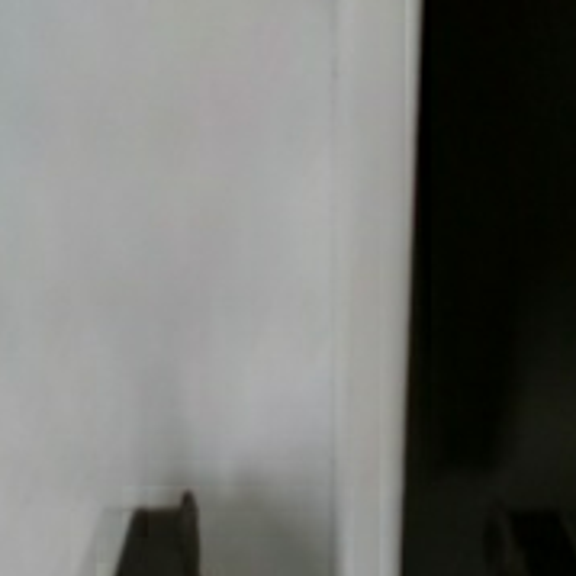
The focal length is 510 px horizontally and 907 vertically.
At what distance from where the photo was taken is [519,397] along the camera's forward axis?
9.3 cm

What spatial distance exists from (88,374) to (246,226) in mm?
33

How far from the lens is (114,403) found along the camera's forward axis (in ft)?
0.309

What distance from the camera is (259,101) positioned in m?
0.083

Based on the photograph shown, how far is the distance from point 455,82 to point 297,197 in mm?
28

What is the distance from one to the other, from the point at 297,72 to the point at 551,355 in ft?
0.179

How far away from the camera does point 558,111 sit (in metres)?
0.083

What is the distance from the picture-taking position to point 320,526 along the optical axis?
98 mm

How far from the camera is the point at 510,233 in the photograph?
0.087 m

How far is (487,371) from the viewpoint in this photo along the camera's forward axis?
0.303 ft

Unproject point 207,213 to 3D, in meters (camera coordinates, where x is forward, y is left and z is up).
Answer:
(0.087, 0.014, 0.007)

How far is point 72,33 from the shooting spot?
8.2 centimetres

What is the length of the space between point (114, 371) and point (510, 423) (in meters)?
0.073

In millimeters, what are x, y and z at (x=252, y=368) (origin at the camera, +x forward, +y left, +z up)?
(93, 6, -8)

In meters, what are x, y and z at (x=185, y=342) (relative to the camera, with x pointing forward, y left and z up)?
(0.092, 0.018, -0.006)

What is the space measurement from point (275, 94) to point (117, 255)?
1.24 inches

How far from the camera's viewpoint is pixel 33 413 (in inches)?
3.72
